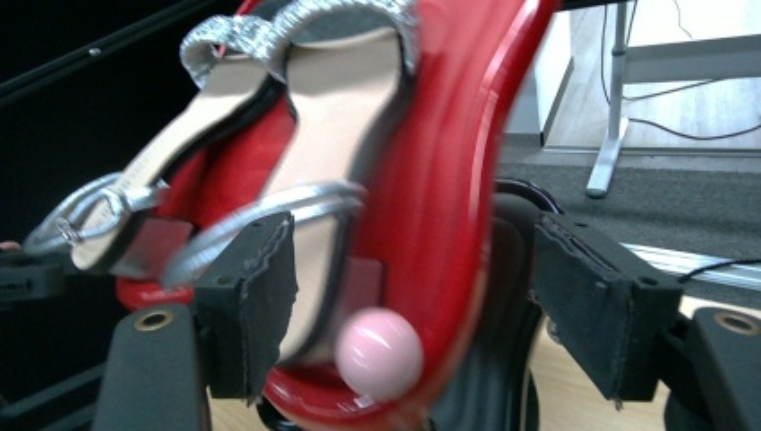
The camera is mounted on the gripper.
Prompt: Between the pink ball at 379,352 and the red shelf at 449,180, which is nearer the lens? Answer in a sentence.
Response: Of the red shelf at 449,180 and the pink ball at 379,352, the one in front from the camera's view is the pink ball.

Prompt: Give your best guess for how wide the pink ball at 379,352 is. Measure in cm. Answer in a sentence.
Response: Width-wise, the pink ball at 379,352 comes in at 3.4 cm.

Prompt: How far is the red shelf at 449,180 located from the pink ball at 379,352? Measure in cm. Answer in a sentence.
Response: Taking depth into account, the red shelf at 449,180 and the pink ball at 379,352 are 8.6 cm apart.

